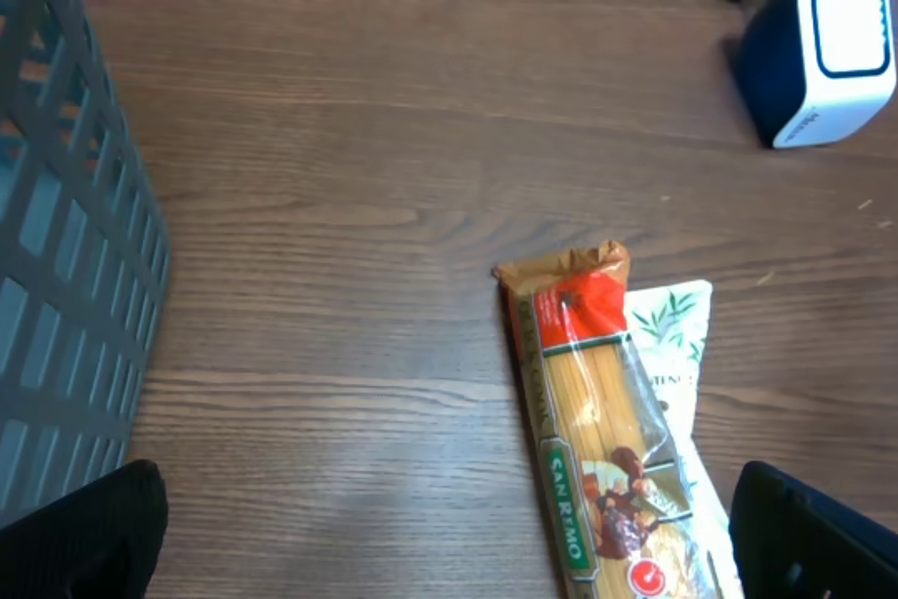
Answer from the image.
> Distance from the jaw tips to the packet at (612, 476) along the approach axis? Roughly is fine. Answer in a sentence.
The axial distance from the jaws to the packet at (612, 476) is 16 cm.
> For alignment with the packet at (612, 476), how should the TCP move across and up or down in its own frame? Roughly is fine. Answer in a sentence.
To center the packet at (612, 476) on the tool axis, the gripper moves 10 cm right and 16 cm down.
